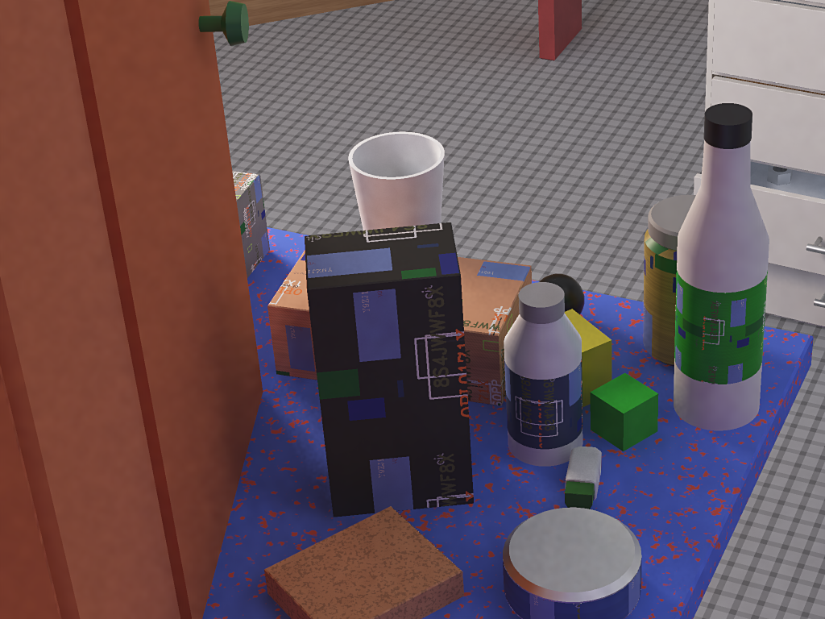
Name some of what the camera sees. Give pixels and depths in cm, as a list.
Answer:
- box (366, 574): 108.3 cm

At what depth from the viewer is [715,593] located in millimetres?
2362

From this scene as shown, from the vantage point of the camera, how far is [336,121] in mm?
3554

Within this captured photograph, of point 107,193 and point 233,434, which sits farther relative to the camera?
point 233,434

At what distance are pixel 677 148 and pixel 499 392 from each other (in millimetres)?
2205

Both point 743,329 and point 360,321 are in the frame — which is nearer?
point 360,321

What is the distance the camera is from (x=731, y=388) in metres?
1.193

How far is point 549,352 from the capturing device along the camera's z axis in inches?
45.02

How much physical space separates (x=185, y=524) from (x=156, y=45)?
0.930ft

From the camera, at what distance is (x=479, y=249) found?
10.226 ft

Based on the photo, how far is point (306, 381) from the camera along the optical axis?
129.1cm

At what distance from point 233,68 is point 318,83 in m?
0.213

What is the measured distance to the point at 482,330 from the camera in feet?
4.006

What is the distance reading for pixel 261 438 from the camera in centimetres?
123.8

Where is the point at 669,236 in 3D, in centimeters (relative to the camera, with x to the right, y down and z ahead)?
(17.9, -5.1, 121.4)

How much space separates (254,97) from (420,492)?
2.591m

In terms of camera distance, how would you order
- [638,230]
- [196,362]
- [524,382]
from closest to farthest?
1. [196,362]
2. [524,382]
3. [638,230]

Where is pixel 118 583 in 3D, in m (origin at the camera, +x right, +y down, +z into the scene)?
(-0.136, 0.127, 0.810)
